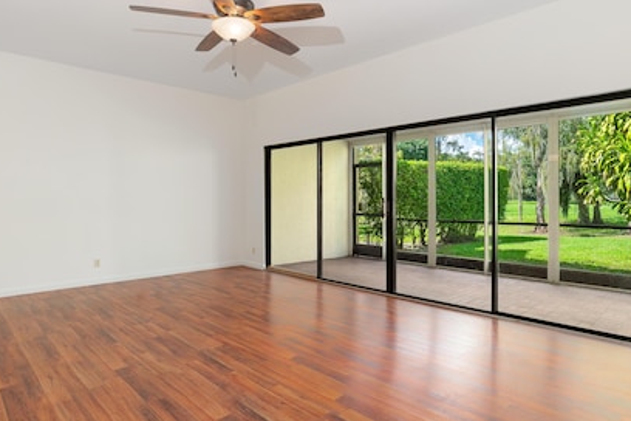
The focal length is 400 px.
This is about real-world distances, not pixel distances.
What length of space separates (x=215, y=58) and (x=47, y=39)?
1.83 metres

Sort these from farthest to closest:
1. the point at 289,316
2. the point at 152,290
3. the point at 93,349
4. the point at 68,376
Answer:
the point at 152,290
the point at 289,316
the point at 93,349
the point at 68,376

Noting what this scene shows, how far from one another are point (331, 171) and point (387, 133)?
2.72 metres

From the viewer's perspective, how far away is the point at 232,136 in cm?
720

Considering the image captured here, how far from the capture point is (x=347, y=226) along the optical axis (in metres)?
7.98

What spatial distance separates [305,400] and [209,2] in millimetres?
3335

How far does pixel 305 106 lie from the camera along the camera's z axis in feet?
20.0

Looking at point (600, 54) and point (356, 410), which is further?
point (600, 54)

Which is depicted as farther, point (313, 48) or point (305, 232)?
point (305, 232)

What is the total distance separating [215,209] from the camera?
6959mm

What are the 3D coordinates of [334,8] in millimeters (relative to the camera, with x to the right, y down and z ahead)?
(185, -1897, 3706)

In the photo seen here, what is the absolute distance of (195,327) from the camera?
3.77m

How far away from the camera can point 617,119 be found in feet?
16.9

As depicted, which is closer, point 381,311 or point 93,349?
point 93,349

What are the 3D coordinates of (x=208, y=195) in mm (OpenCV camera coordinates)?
(-1840, -256, 6861)

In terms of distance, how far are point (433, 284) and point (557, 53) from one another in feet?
10.8

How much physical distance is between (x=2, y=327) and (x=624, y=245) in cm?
720

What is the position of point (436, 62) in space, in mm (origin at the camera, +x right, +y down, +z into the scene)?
(1368, -1662, 4417)

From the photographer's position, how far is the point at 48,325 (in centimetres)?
384

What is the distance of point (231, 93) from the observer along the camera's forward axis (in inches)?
269

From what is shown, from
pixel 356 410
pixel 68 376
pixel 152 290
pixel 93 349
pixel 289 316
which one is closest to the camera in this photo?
pixel 356 410

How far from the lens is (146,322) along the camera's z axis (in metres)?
3.92

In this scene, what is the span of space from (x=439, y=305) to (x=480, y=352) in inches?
53.6
